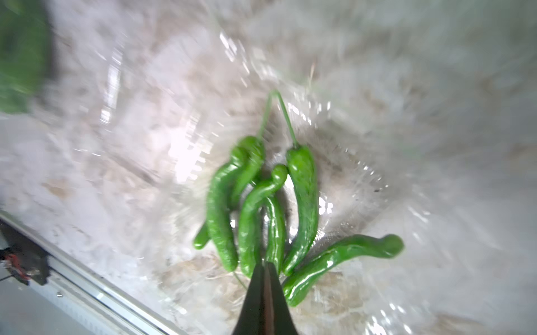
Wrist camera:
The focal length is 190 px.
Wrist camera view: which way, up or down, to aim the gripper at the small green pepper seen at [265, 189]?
Up.
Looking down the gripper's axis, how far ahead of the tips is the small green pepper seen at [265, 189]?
Around 0.043 m.
